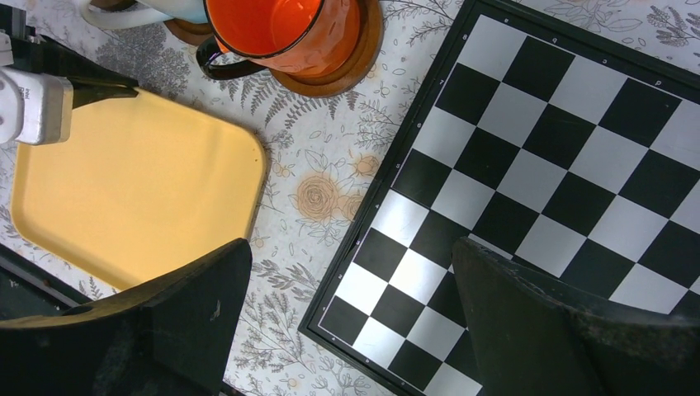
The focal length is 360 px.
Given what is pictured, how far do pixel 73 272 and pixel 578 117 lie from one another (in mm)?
549

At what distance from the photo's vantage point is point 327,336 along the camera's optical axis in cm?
32.3

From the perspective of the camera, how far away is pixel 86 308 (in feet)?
0.257

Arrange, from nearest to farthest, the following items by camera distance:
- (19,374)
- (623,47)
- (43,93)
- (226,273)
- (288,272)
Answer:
(19,374) < (226,273) < (43,93) < (623,47) < (288,272)

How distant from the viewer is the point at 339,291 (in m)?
0.314

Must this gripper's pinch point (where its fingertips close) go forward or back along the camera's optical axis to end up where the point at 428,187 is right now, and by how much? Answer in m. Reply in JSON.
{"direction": "forward", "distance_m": 0.131}

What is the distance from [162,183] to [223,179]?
0.077 metres

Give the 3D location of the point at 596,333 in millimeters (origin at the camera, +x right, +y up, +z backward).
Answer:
(42, -23, -61)

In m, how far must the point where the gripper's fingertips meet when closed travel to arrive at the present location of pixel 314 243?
0.192

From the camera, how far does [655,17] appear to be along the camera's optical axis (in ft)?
0.801

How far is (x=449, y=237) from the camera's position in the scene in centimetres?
28.1

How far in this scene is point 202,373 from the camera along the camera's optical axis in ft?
0.336

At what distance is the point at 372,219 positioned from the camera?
297mm

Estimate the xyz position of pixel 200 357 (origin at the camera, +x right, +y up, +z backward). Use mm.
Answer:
(-44, -44, -101)

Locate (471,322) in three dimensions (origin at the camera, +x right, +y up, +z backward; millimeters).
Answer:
(42, -43, -126)

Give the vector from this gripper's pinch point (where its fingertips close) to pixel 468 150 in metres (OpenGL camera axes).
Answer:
(0.088, 0.057, -0.120)

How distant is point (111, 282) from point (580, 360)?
1.547 ft

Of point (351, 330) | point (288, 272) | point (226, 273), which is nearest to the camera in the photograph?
point (226, 273)

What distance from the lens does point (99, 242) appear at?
41.2 cm

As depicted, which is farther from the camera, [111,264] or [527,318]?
[111,264]

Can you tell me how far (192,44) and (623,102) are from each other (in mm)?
357

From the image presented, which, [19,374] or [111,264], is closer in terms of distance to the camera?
[19,374]

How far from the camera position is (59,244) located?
0.429 metres

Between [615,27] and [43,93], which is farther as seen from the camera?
[615,27]

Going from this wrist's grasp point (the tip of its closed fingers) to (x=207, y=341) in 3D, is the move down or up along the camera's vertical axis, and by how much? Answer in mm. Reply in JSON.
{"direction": "down", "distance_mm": 23}

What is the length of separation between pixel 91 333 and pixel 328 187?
0.269m

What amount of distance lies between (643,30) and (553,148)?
101mm
